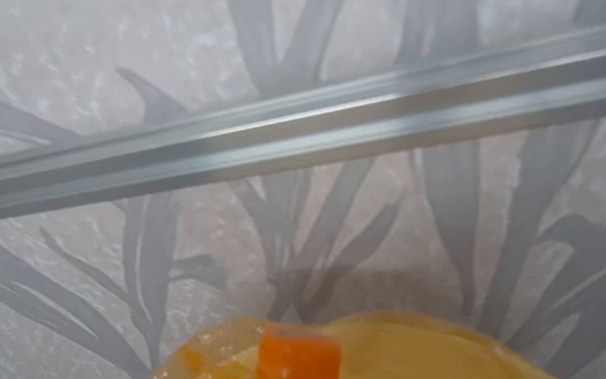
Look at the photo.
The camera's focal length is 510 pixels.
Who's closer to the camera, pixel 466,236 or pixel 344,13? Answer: Should be pixel 344,13.
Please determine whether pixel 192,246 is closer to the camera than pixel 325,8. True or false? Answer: false
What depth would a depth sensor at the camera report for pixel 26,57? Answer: The camera is 305 mm from pixel 26,57.
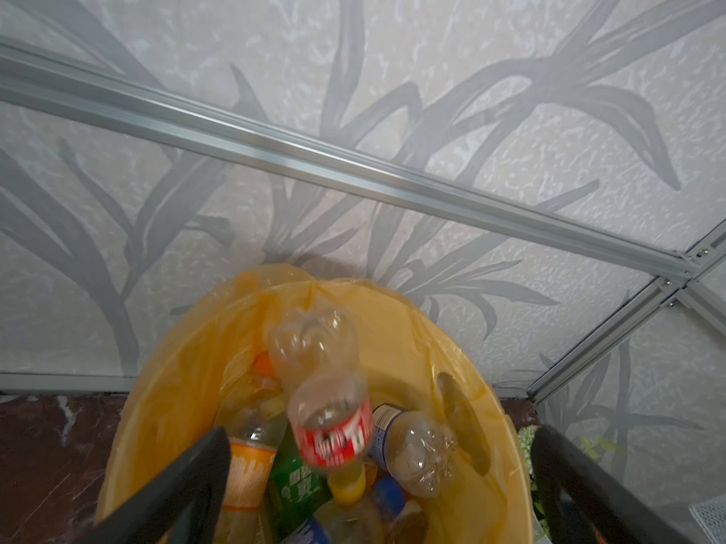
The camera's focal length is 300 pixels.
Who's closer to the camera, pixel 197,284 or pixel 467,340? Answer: Should be pixel 197,284.
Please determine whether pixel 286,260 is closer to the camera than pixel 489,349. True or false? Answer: true
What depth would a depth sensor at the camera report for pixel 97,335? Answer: The camera is 428 mm from pixel 97,335.
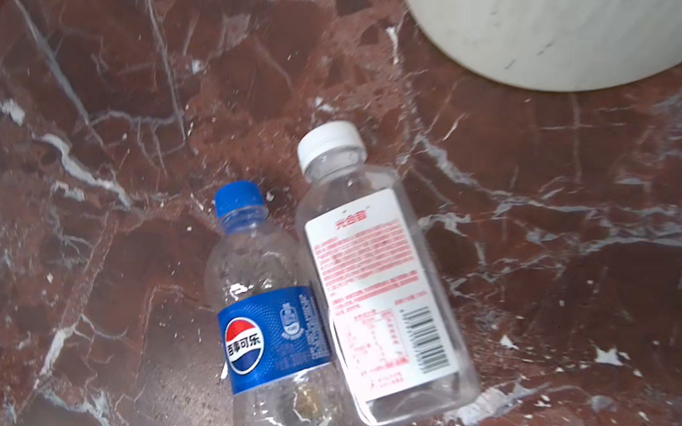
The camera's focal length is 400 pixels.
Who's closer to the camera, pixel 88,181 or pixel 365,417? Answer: Should be pixel 365,417.
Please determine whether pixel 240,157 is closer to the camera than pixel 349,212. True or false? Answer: false
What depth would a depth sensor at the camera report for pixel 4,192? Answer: The camera is 324 mm from pixel 4,192.
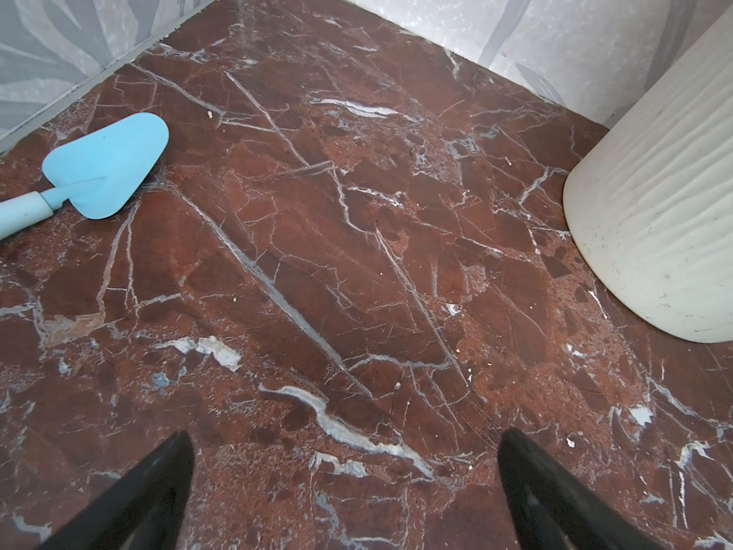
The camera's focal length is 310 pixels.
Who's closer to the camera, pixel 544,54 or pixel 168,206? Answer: Should be pixel 168,206.
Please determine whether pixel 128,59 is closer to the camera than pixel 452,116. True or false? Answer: true
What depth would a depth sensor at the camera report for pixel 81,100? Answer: The camera is 255 mm from pixel 81,100.
